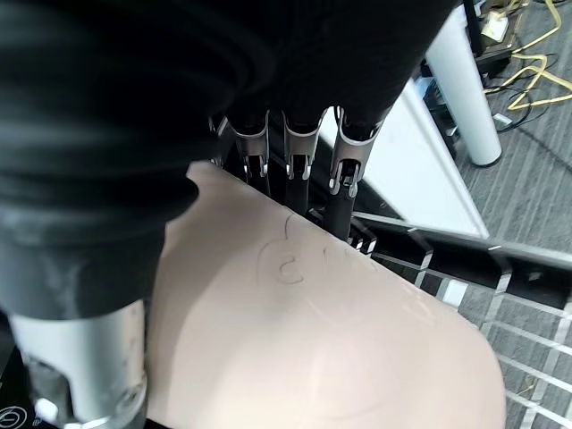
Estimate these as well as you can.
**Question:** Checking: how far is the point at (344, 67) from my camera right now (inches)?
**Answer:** From the lens, the point at (344, 67) is about 2.5 in away.

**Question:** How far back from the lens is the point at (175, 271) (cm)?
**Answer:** From the lens, the point at (175, 271) is about 7.8 cm away.

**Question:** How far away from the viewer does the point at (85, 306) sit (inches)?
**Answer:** From where the picture was taken, the point at (85, 306) is about 2.0 in away.

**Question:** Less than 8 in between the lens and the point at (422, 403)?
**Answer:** yes

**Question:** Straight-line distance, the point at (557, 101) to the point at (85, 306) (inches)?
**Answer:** The vector from the point at (557, 101) to the point at (85, 306) has a length of 44.0 in.

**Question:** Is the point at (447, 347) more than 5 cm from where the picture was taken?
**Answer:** yes

